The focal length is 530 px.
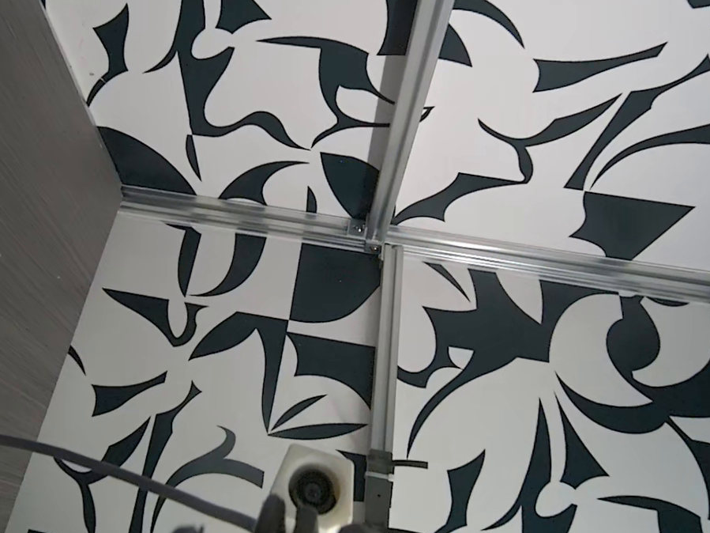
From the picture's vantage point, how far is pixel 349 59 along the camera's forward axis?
0.609 m

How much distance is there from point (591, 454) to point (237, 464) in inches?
18.83

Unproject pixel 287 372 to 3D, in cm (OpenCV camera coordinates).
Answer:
(-10.5, 14.6, 78.2)

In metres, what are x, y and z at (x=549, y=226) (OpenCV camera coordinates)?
(0.273, -0.055, 0.841)

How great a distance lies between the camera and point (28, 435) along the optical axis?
1.968 feet

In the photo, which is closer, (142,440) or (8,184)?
(8,184)

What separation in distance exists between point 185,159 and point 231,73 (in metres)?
0.192

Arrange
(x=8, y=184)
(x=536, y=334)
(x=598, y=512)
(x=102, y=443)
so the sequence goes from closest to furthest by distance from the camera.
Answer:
(x=8, y=184) → (x=102, y=443) → (x=598, y=512) → (x=536, y=334)

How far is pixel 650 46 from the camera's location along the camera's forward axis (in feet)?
1.874

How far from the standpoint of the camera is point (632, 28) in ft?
1.823

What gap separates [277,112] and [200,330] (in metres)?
0.330

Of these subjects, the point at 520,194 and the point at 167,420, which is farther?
the point at 520,194

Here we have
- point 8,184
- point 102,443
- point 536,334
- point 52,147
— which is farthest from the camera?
point 536,334

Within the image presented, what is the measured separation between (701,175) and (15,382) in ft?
2.793

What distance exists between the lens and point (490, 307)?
0.868 metres

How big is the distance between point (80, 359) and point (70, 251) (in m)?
0.184

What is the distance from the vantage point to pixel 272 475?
0.717m

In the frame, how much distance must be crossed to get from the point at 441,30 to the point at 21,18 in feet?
1.373

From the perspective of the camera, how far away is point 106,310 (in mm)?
785

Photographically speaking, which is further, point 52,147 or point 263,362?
point 263,362

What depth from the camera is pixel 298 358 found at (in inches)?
31.19

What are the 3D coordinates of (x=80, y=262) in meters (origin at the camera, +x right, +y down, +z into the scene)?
(-0.385, -0.005, 0.687)

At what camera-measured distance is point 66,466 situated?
0.683 metres
